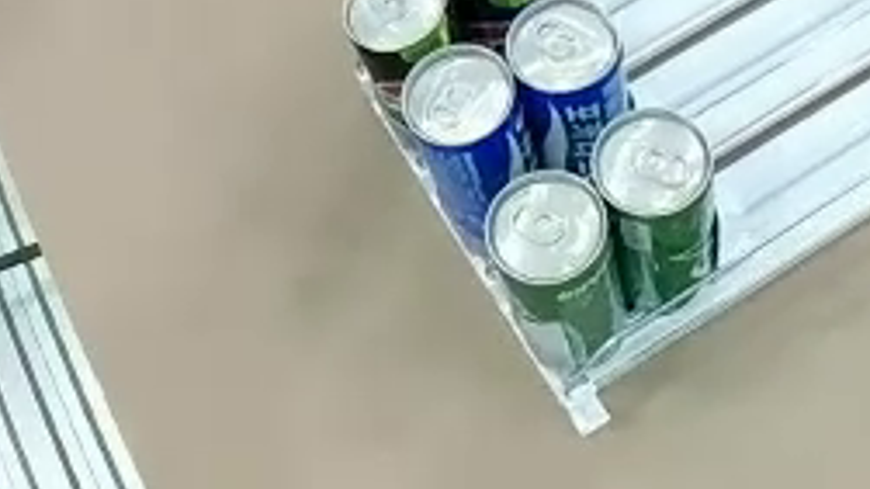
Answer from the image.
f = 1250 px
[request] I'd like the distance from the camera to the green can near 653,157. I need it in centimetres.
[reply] Its depth is about 53.1 cm.
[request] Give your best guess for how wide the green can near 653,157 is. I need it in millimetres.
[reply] About 42 mm.
